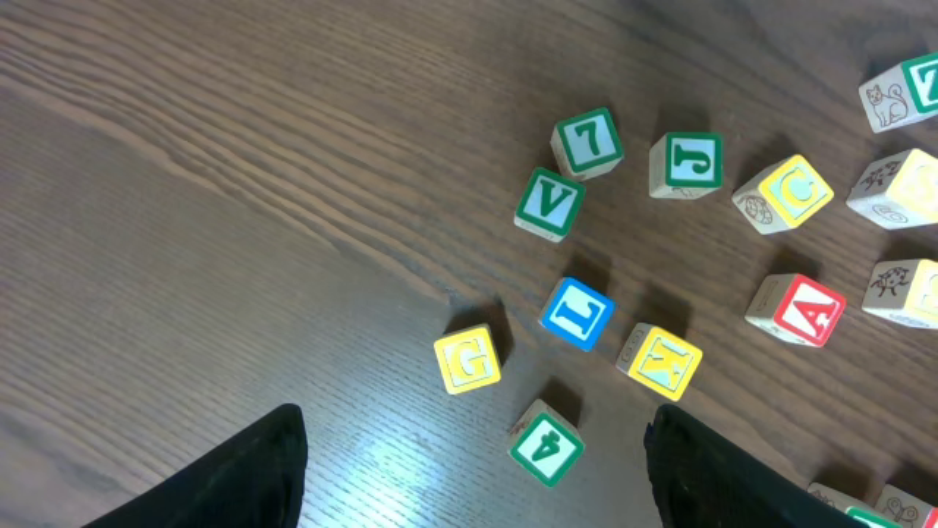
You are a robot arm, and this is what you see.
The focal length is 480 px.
Does a tool sliding straight from the yellow-faced cube at 466,358 to the block at 780,198 move toward the image's right edge?
yes

Which way would a fan aimed from the block at 780,198 at the yellow-faced cube at 466,358 push the air, right or left as seen by the camera?
left

Would the yellow-faced cube at 466,358 have a smaller row number than the block at 780,198 in an image array where row 0 is the top?
no

